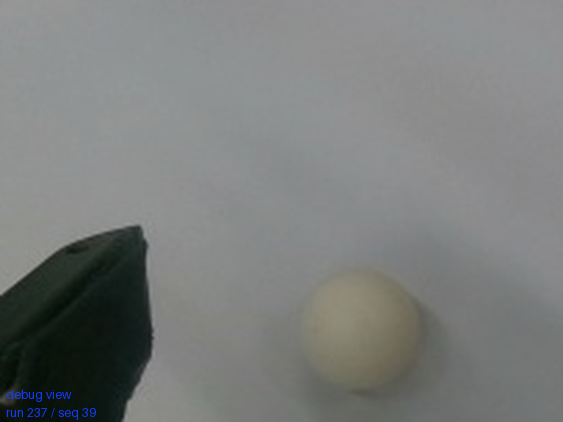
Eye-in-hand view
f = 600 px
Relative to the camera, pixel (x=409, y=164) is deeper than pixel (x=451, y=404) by 5.3 cm.
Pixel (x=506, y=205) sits 24.6 cm from the camera.
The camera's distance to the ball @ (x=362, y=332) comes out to 18.5 cm.
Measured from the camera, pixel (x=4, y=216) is 26.1 cm away.
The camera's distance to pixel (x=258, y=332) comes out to 22.7 cm.
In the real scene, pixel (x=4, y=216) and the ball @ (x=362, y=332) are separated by 16.3 cm, point to point.
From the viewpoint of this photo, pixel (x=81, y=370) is 7.4 cm away.
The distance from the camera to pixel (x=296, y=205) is 25.3 cm.
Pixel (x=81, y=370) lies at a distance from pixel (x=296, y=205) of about 18.3 cm.
